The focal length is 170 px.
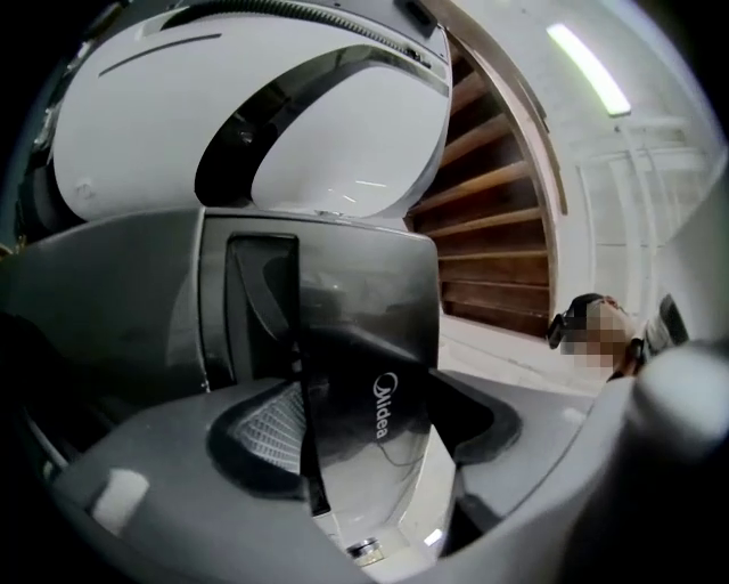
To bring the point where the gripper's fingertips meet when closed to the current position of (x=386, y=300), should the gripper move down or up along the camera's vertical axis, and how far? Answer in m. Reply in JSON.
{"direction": "up", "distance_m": 0.047}

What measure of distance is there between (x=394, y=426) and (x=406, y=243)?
11.4 cm

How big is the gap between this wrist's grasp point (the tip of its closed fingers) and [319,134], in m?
0.311

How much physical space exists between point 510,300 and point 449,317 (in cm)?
75.6

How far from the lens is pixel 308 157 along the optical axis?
8.77 inches

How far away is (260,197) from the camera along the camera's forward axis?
260mm

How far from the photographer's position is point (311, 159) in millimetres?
226

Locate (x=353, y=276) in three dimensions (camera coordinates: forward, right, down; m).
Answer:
(0.088, -0.007, -0.007)

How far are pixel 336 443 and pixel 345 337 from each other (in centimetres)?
6.4

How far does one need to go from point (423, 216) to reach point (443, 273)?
0.643 m

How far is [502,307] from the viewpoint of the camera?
1.294 meters

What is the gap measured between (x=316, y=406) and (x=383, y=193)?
0.362 meters

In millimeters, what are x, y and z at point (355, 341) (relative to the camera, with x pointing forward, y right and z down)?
(85, -6, 26)

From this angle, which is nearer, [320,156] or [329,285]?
[329,285]

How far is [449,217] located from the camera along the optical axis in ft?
4.225

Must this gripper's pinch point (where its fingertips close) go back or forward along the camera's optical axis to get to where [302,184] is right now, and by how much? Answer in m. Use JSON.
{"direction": "forward", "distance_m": 0.152}

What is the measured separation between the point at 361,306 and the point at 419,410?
7.9cm

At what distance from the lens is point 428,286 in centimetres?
10.3

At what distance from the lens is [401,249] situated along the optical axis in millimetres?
99

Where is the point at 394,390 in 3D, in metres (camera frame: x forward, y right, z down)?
(0.090, 0.016, 0.058)

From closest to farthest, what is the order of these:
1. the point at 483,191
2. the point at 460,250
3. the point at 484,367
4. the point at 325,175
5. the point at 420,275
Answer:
1. the point at 420,275
2. the point at 325,175
3. the point at 483,191
4. the point at 460,250
5. the point at 484,367

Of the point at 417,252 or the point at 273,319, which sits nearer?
the point at 273,319

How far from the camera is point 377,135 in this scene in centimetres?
22.8

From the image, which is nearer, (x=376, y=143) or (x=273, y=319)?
(x=273, y=319)

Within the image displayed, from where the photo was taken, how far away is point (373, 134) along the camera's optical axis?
0.739ft

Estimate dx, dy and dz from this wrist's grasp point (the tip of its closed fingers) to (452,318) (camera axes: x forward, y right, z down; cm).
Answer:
(172.1, 97.5, 28.2)

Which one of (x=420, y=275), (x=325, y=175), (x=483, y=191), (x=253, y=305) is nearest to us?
(x=253, y=305)
